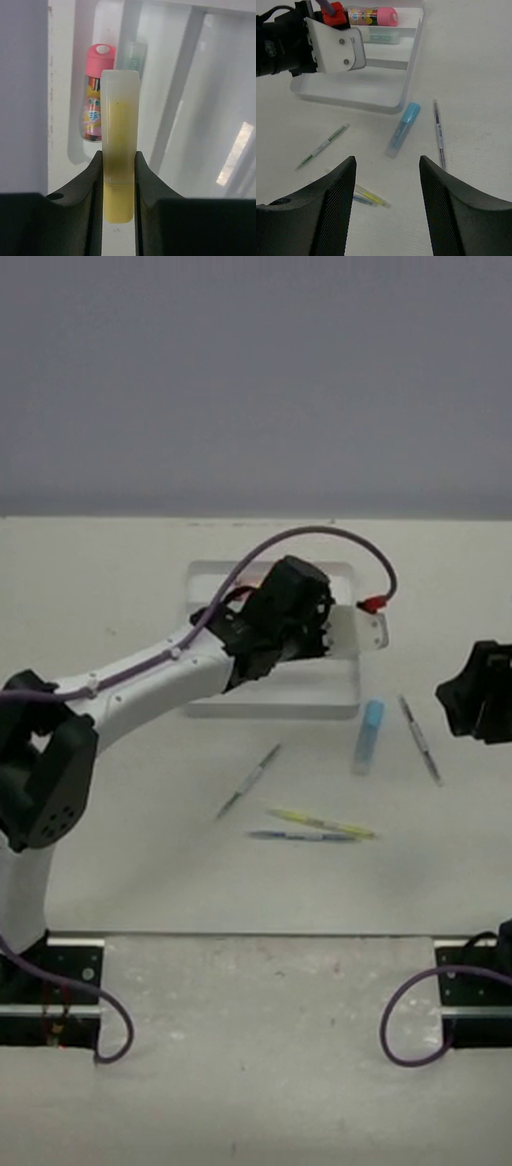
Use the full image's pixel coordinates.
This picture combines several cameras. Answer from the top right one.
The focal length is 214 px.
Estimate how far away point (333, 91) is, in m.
0.491
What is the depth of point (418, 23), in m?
0.454
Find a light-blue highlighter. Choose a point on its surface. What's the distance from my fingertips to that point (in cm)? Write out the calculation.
Where the fingertips would meet: pixel (387, 155), depth ≈ 14.9 cm
Light-blue highlighter: pixel (402, 128), depth ≈ 42.6 cm
Ahead = object depth − fingertip depth = 42.6 − 14.9 = 27.7 cm
Right of the fingertips ≈ 2.7 cm
Down from the fingertips ≈ -1.9 cm
Distance = √(ahead² + right² + down²) = √(27.7² + 2.7² + (-1.9)²) = 27.9 cm
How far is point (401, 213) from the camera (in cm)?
39.2
